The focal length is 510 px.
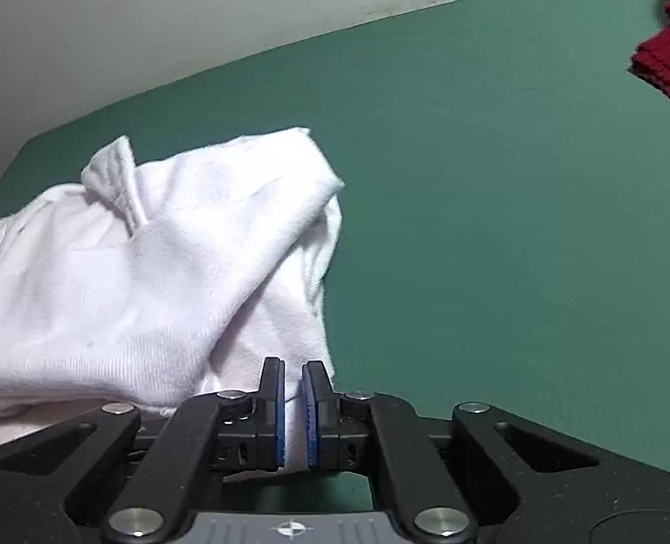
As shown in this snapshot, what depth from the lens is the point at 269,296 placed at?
174 mm

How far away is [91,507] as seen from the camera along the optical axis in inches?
2.56

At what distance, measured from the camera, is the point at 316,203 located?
191mm

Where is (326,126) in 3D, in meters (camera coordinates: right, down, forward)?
(-0.004, -0.084, 0.294)

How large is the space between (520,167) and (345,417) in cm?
16.7

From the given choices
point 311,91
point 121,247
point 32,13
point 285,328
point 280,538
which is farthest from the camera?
point 32,13

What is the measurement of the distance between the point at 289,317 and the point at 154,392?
0.173ft

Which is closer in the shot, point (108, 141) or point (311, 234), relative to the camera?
point (311, 234)

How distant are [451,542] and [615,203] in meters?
0.186

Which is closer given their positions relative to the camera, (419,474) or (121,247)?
(419,474)

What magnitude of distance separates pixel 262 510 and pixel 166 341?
67 mm

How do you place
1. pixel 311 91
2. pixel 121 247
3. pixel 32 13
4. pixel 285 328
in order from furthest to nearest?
pixel 32 13 → pixel 311 91 → pixel 121 247 → pixel 285 328

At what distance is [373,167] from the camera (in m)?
0.259

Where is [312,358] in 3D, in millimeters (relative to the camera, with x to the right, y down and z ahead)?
(-7, 29, 171)

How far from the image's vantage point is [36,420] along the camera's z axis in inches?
7.50

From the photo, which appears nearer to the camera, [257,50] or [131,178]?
[131,178]

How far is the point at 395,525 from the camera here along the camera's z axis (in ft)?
0.197

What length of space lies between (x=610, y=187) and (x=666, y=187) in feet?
0.090

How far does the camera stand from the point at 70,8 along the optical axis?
0.365m

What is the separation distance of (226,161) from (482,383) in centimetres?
13.4

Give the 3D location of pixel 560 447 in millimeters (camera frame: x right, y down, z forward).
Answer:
(38, 29, 77)

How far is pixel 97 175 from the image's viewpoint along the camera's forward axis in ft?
0.771

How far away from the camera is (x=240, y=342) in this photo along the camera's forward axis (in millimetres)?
172
